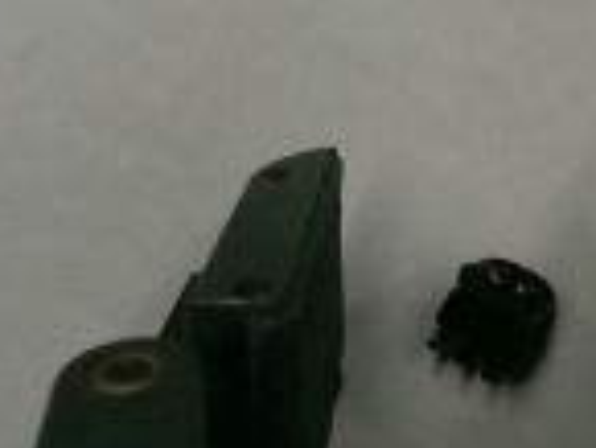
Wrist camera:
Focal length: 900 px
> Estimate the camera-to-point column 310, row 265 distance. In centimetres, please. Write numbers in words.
Eight centimetres.
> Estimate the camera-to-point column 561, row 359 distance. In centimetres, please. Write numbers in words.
Eleven centimetres.
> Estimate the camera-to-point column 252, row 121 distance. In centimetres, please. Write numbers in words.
Thirteen centimetres.
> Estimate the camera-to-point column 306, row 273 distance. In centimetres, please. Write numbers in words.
Eight centimetres.
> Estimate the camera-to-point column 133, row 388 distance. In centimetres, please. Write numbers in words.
Seven centimetres.
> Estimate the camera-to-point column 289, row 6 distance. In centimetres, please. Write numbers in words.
Fourteen centimetres.
